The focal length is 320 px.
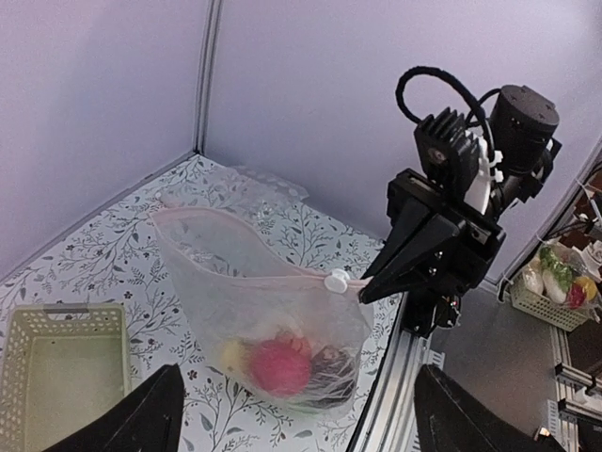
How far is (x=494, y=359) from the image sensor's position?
0.601 m

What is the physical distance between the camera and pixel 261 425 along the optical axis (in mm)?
427

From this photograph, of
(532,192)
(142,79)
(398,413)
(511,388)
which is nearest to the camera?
(532,192)

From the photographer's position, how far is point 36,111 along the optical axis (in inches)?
16.97

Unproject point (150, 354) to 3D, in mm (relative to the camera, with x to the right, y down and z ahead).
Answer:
(-247, 222, 467)

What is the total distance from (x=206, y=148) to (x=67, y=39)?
0.614 meters

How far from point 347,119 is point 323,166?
0.152 metres

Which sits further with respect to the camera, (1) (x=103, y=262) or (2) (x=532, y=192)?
(1) (x=103, y=262)

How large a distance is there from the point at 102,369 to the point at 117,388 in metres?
0.042

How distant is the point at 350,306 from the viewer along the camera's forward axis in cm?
21.5

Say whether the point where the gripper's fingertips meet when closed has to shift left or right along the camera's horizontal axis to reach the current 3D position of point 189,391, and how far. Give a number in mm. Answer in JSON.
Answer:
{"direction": "left", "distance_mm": 172}

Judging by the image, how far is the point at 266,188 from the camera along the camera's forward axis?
874 mm

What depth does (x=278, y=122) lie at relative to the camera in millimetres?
848

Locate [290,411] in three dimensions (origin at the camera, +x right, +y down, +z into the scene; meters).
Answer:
(-0.012, 0.304, 0.453)

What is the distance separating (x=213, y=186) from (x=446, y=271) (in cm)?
71.6

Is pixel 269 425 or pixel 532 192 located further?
pixel 269 425

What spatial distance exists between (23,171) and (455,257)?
2.298 ft

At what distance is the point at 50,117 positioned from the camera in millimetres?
467

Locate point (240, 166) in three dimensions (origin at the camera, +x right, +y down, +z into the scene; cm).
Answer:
(-17.5, -16.9, 95.4)

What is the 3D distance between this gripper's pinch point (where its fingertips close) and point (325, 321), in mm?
144

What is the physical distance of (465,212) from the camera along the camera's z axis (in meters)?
0.215

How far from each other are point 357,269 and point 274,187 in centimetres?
32.5

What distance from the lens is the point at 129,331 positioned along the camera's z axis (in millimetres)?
487

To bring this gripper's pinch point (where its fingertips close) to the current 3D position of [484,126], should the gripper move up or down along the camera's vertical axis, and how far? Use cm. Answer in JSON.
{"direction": "up", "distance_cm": 10.8}

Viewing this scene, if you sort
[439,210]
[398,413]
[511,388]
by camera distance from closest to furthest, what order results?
[439,210]
[398,413]
[511,388]

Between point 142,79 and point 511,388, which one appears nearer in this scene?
point 511,388

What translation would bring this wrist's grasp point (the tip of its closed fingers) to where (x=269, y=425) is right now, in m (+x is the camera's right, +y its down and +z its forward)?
(-0.044, 0.263, 0.335)
